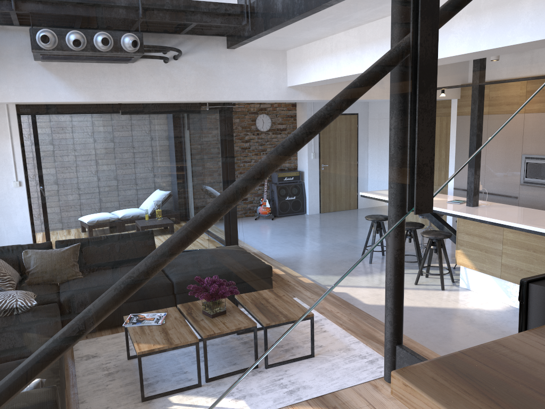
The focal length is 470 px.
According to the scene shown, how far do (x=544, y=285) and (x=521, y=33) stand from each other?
0.35 metres

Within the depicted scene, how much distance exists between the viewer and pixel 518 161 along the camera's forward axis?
6.58m

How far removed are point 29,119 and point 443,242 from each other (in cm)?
568

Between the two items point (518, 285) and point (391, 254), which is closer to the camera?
point (391, 254)

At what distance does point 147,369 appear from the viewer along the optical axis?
46 cm

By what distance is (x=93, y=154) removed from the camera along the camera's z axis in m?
0.41

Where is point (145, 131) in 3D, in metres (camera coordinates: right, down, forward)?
(-0.12, -0.07, 0.43)

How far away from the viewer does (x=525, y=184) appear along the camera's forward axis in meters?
6.51

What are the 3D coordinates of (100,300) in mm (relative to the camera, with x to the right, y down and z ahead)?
(-158, 81, 434)

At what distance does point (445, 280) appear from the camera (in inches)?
228

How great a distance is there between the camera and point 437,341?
13.9 feet

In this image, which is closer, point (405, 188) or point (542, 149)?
point (405, 188)

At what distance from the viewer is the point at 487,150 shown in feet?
23.1

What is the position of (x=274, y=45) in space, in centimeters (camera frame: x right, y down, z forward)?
(0, -16, 47)

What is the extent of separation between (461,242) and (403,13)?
17.3 ft

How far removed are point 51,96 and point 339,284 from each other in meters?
5.57

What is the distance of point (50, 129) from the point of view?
395mm

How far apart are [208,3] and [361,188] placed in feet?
0.83

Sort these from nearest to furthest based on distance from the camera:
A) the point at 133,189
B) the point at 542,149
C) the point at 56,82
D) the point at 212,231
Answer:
1. the point at 56,82
2. the point at 133,189
3. the point at 212,231
4. the point at 542,149

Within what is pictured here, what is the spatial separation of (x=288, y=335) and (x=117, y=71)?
3741 mm

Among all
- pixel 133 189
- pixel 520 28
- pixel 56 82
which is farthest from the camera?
pixel 520 28

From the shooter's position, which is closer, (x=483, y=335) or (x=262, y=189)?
(x=262, y=189)

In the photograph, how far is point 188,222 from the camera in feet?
1.50
